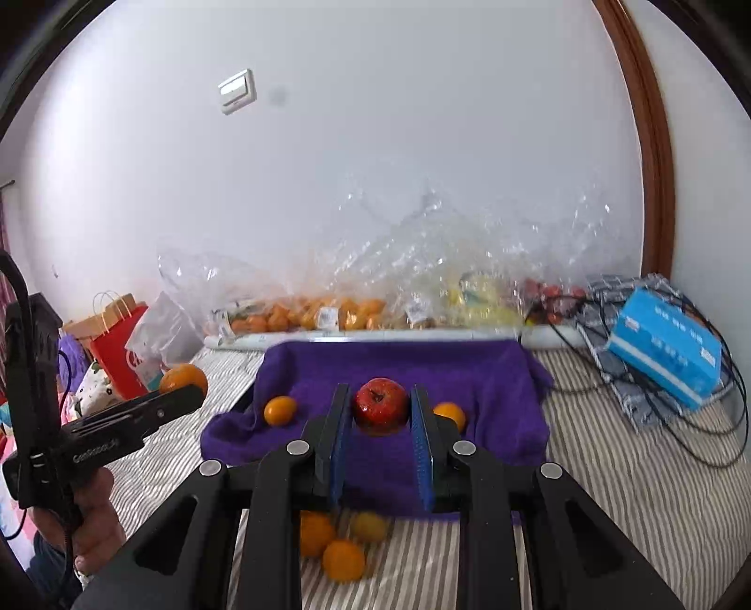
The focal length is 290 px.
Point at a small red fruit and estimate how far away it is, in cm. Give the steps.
Position in the image: (381, 401)
Edges: (380, 377), (380, 435)
Size in pixels = 435 - 377 = 58 px
True size ≈ 2.3 cm
Distance from the camera = focal length × true size / size in pixels = 290 × 2.3 / 58 = 11.5 cm
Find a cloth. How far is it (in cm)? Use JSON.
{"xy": [499, 384], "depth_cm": 29.1}
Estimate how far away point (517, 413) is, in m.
0.239
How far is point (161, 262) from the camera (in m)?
0.350
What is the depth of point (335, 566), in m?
0.150
